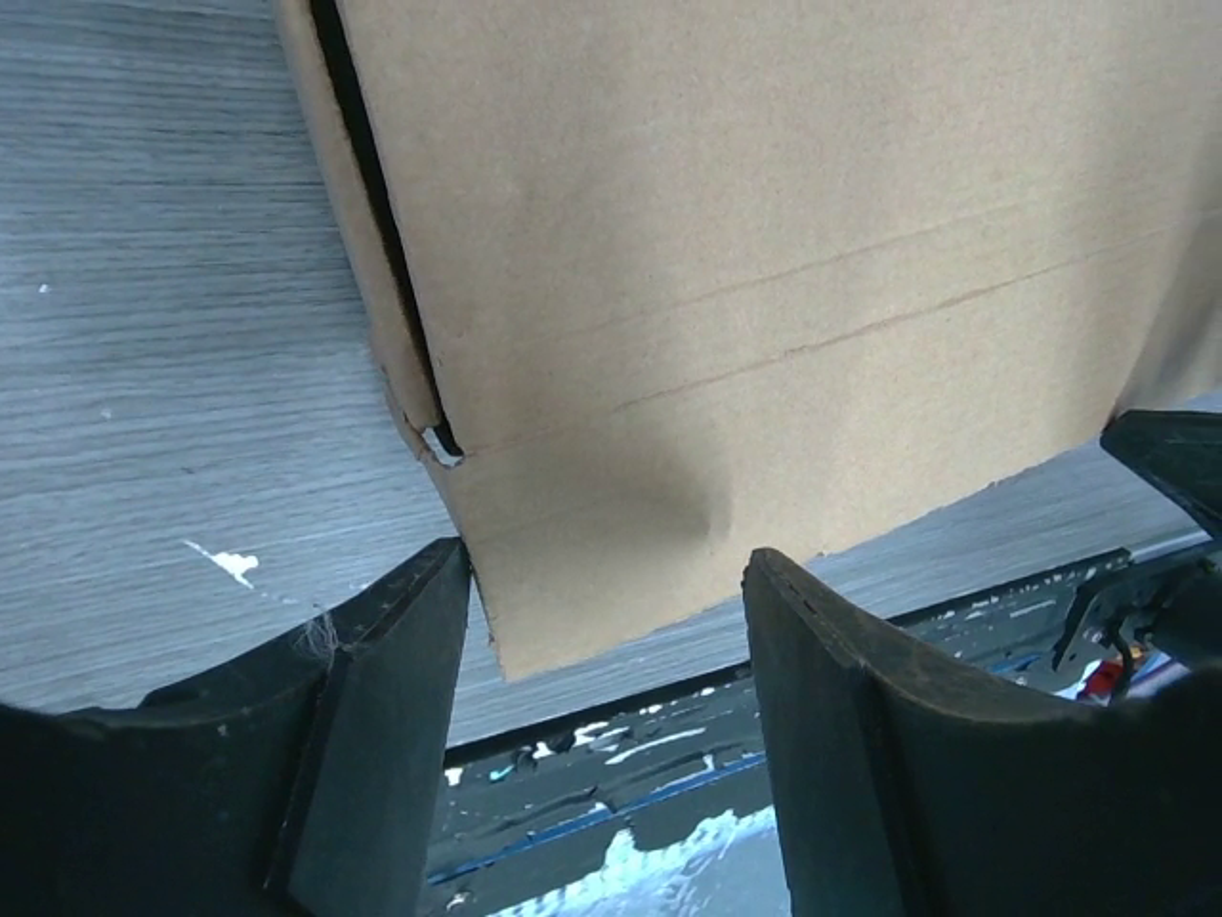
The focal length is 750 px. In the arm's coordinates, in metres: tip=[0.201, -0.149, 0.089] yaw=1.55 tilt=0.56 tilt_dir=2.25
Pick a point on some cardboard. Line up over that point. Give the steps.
Cardboard: pixel (783, 276)
Spot straight below the gripper: (600, 547)
Error right in the picture ≈ 0.037 m
Error up in the picture ≈ 0.050 m
Picture right, in the arm's axes = (cos(yaw), sin(yaw)) = (cos(1.55), sin(1.55)) = (0.021, 1.000)
Picture up, in the arm's axes = (-sin(yaw), cos(yaw)) = (-1.000, 0.021)
Move = error right · picture right + error up · picture up = 0.037 · (0.021, 1.000) + 0.050 · (-1.000, 0.021) = (-0.049, 0.038) m
New position = tip + move = (0.201, -0.149) + (-0.049, 0.038) = (0.152, -0.111) m
Distance to move = √((-0.049)² + 0.038²) = 0.062 m
Lined up before moving (within 0.02 m)? 0.062 ≥ 0.02, so no
